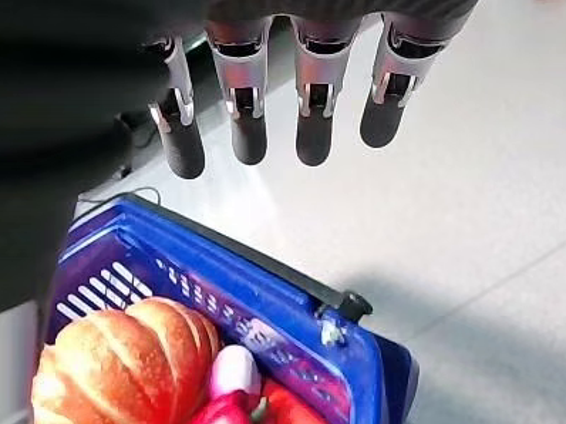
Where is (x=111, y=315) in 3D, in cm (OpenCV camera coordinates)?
(-15.7, 9.4, 40.4)

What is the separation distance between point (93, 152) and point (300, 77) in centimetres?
10.9

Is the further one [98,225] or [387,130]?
[98,225]

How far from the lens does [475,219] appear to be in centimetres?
85.5

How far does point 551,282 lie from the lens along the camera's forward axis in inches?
27.26

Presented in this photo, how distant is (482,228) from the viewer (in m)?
0.831

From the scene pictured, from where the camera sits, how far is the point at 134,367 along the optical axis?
37.2 cm

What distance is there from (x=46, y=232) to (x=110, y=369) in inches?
13.65

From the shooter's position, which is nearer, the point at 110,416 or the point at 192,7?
the point at 192,7

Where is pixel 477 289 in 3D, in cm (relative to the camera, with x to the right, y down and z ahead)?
(32.0, 12.8, 74.2)

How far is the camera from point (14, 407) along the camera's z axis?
0.230 feet

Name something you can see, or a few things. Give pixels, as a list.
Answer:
- small purple-white veg (233,369)
- orange pumpkin (114,389)

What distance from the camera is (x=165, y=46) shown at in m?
0.108

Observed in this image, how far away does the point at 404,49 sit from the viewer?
0.410 ft

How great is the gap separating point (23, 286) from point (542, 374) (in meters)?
0.691

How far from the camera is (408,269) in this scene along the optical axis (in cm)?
83.6

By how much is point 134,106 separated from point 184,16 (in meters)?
0.014

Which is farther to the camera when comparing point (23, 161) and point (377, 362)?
point (377, 362)
